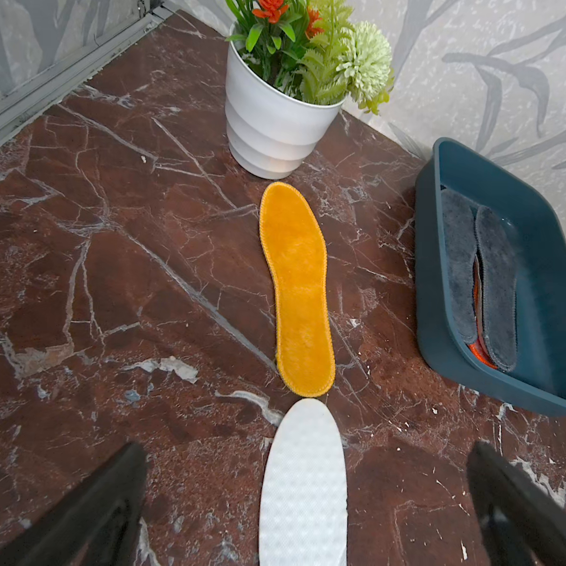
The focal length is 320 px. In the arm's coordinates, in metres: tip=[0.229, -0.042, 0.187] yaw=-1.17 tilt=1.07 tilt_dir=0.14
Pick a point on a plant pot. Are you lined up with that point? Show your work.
Plant pot: pixel (275, 126)
Where the gripper would land if lowered straight down: (209, 476)
Error right in the image ≈ 0.007 m
Error up in the image ≈ 0.281 m
Image right, in the arm's axes = (cos(yaw), sin(yaw)) = (cos(-1.17), sin(-1.17)) = (0.390, -0.921)
Image up, in the arm's axes = (-sin(yaw), cos(yaw)) = (0.921, 0.390)
Move = error right × image right + error up × image up = 0.007 × (0.390, -0.921) + 0.281 × (0.921, 0.390) = (0.262, 0.103) m
New position = tip + move = (0.229, -0.042) + (0.262, 0.103) = (0.491, 0.061) m
Distance to move = √(0.262² + 0.103²) = 0.282 m
Lined up (within 0.02 m)? 0.282 ≥ 0.02, so no
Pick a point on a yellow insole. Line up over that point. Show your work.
Yellow insole: pixel (294, 246)
Where the gripper would land if lowered straight down: (209, 476)
Error right in the image ≈ 0.059 m
Error up in the image ≈ 0.209 m
Image right, in the arm's axes = (cos(yaw), sin(yaw)) = (cos(-1.17), sin(-1.17)) = (0.390, -0.921)
Image up, in the arm's axes = (-sin(yaw), cos(yaw)) = (0.921, 0.390)
Move = error right × image right + error up × image up = 0.059 × (0.390, -0.921) + 0.209 × (0.921, 0.390) = (0.215, 0.027) m
New position = tip + move = (0.229, -0.042) + (0.215, 0.027) = (0.444, -0.015) m
Distance to move = √(0.215² + 0.027²) = 0.217 m
Lined up to begin with (within 0.02 m)? 0.217 ≥ 0.02, so no
